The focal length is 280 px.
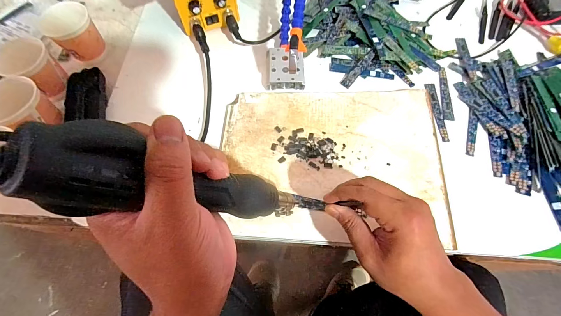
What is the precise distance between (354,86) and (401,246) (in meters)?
0.271

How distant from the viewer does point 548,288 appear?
89.4 centimetres

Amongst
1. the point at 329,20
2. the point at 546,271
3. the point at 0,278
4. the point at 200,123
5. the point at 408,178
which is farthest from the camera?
the point at 0,278

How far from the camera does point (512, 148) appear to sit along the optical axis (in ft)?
1.256

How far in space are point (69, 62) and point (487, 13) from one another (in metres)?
0.734

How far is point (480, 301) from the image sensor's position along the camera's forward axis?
25.6 centimetres

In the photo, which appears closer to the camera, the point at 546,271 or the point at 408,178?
the point at 408,178

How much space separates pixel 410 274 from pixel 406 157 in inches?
7.05

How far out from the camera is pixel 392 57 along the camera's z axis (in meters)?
0.436

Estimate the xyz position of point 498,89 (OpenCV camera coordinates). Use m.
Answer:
(0.327, -0.102, 0.414)

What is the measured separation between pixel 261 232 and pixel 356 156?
0.162 meters

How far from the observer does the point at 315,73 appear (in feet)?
1.451

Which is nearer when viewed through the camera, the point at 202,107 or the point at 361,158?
the point at 361,158

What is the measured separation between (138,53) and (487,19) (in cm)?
60.5

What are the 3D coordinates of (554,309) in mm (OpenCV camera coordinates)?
(873, 482, 881)

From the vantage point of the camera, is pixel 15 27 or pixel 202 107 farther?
pixel 15 27

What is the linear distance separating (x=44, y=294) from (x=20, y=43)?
934 millimetres

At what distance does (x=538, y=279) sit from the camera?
35.18 inches

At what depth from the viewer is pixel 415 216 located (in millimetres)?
239

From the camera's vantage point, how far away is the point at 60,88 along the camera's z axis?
0.428 m

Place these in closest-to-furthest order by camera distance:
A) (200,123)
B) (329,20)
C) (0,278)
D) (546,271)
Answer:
(200,123)
(329,20)
(546,271)
(0,278)

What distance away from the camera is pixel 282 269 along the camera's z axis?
3.141ft

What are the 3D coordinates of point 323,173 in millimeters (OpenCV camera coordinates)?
(57, 20, 368)
